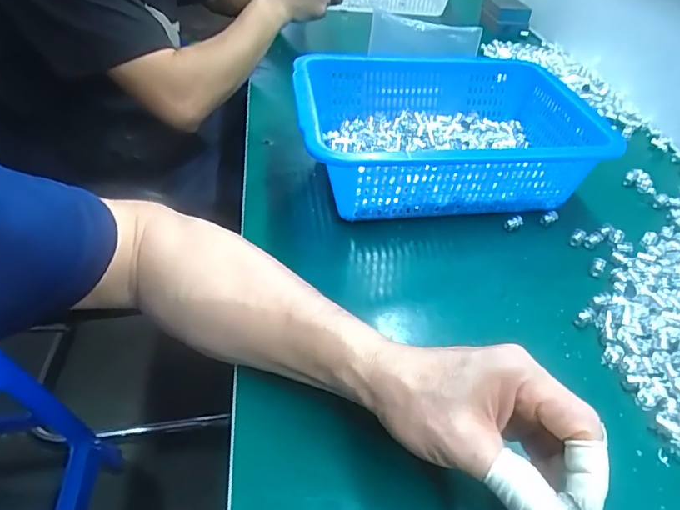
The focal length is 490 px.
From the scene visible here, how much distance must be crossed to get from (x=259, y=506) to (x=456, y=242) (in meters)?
0.290

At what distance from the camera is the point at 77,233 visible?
0.319 metres

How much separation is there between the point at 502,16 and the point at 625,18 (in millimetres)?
331

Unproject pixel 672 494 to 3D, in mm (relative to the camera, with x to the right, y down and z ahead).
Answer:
(210, 151, 286)

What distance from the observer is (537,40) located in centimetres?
92.5

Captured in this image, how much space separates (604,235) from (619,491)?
0.846 ft

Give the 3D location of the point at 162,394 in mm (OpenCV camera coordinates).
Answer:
(-378, 302, 1127)

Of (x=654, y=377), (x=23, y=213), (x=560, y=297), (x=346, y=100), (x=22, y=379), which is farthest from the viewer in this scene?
(x=22, y=379)

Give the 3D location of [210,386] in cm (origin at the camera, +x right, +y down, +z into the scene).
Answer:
(-27.9, 29.0, 113.6)

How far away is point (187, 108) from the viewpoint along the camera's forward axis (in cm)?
64.5

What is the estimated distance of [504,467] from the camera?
0.753 ft

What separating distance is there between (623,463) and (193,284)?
30.8 centimetres

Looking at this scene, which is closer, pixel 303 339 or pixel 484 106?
pixel 303 339

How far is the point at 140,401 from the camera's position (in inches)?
44.11

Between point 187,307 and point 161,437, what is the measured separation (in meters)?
0.912

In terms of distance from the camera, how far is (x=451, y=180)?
44.3 centimetres

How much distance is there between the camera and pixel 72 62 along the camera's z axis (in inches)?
25.15

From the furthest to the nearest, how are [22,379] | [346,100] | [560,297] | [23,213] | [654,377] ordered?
[22,379], [346,100], [560,297], [654,377], [23,213]

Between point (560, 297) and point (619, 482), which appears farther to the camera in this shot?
point (560, 297)

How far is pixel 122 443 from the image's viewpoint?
3.640ft

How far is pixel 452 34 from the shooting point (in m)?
0.574

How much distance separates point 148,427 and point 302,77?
2.960ft

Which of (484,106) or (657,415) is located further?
(484,106)
